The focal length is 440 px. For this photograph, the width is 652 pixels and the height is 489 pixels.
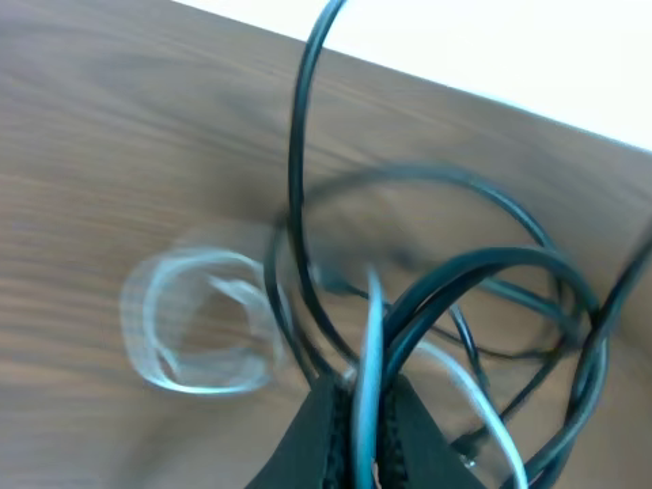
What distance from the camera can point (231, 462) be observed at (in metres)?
0.284

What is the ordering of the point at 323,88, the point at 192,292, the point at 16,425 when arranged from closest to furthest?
the point at 16,425 < the point at 192,292 < the point at 323,88

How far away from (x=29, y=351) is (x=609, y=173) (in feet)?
2.081

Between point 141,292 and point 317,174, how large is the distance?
17.3 centimetres

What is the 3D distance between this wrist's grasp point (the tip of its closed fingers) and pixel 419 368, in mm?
273

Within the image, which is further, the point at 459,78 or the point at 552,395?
the point at 459,78

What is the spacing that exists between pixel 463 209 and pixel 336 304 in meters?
0.177

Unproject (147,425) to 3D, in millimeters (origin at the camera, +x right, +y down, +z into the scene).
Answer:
(-108, 111, 277)

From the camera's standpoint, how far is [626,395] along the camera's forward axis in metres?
0.411

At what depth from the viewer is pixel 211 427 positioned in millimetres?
288

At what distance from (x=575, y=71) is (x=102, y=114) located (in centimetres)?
48.1

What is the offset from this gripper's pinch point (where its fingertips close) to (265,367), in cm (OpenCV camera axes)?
(-4.9, 5.2, 21.9)

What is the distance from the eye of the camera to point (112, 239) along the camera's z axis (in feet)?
1.033

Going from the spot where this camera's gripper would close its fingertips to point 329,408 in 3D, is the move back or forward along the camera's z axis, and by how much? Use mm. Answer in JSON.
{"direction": "back", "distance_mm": 18}

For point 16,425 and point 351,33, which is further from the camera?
point 351,33

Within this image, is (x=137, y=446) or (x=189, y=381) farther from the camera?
(x=189, y=381)

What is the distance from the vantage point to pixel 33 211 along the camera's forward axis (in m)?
0.307

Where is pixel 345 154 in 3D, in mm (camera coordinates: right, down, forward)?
(19, -84, 413)

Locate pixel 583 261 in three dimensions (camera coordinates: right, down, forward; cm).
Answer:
(28.6, 1.9, 46.5)

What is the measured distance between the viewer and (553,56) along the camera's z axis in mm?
459

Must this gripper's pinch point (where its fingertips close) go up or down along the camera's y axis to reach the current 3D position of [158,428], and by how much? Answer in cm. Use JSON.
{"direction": "down", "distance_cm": 7.9}

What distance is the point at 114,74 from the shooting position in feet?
1.204

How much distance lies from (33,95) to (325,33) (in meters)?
0.260

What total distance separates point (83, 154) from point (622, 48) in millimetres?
528

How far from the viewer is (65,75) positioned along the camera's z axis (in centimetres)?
35.3

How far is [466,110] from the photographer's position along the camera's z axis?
0.498 metres

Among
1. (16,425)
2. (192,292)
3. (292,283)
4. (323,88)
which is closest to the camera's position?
(16,425)
